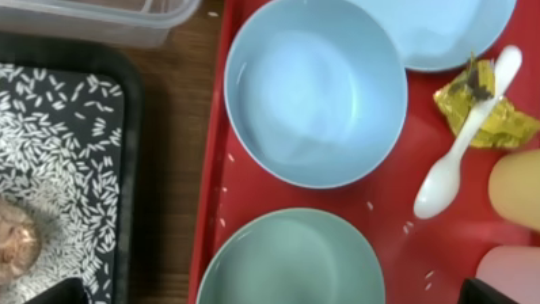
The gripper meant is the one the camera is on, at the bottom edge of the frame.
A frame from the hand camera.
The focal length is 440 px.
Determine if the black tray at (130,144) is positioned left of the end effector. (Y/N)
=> Y
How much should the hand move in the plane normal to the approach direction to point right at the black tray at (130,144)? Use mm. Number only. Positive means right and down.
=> (-87, 44)
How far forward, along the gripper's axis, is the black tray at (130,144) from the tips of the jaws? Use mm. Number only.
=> 166
